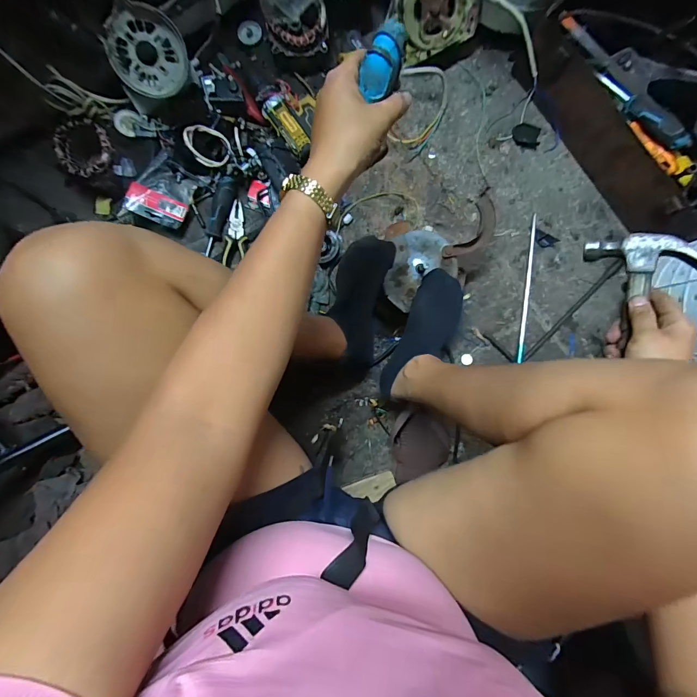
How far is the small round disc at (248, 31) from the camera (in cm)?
71.7
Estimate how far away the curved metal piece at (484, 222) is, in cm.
60.7
